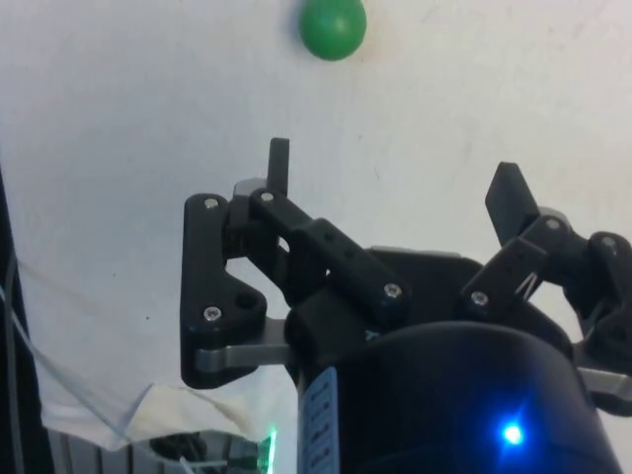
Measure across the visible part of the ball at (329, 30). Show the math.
Actual size ≈ 4.1 cm
Opposite edges: (299, 30), (365, 30)
Apparent size = 365 − 299 = 66 px
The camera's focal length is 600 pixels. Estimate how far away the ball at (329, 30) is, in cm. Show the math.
Depth = focal length × actual size ÷ apparent size = 600 × 4.1 ÷ 66 = 37.3 cm
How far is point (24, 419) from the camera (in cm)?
71.2
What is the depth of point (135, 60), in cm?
42.4
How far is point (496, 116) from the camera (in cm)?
43.9
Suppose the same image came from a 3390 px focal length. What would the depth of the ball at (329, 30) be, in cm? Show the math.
Depth = focal length × actual size ÷ apparent size = 3390 × 4.1 ÷ 66 = 210.6 cm
